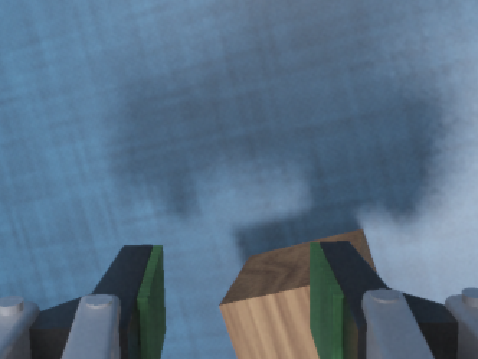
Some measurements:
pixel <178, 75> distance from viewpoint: 7.1 in.
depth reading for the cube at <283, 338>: 6.0 in.
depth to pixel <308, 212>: 7.1 in.
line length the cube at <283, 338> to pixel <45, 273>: 3.7 in.
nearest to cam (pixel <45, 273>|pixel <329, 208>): Pixel <329, 208>.
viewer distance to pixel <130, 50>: 7.1 in.
